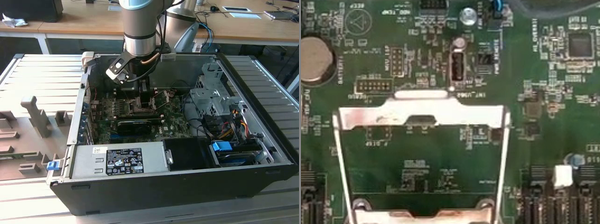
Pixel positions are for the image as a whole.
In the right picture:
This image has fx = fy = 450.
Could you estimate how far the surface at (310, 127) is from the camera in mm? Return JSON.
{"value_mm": 197}
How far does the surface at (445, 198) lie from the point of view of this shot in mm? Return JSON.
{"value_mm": 195}
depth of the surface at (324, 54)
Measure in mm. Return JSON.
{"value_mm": 196}
